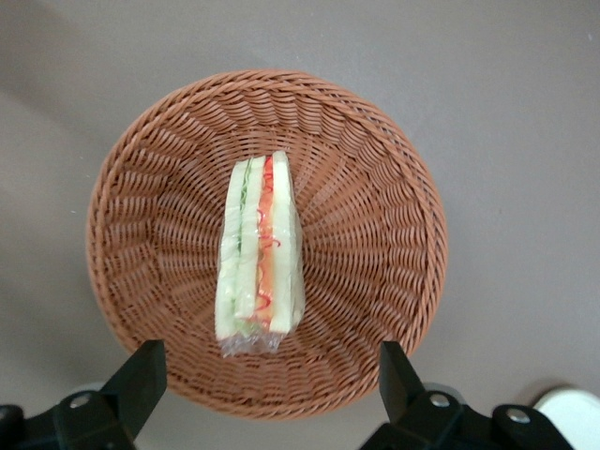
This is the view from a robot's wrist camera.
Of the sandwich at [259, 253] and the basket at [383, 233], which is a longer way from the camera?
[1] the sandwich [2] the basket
[2] the basket

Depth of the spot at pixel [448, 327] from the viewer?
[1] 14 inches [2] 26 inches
[1] 14 inches

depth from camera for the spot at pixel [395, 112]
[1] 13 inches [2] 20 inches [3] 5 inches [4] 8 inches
[1] 13 inches

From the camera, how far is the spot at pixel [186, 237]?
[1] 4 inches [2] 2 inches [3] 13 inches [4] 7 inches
[3] 13 inches

